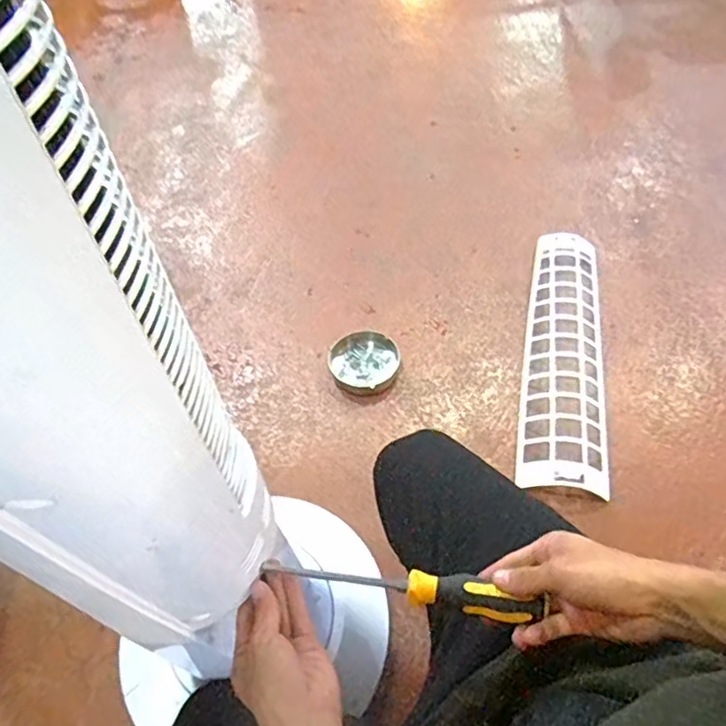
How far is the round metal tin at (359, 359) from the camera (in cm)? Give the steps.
Edge pixels: (327, 363), (401, 363)
True size ~ 12.7 cm
Size in the image = 401 - 327 = 74 px
Focal length ~ 600 px
Depth = focal length * true size / size in the image = 600 * 12.7 / 74 = 103.0 cm
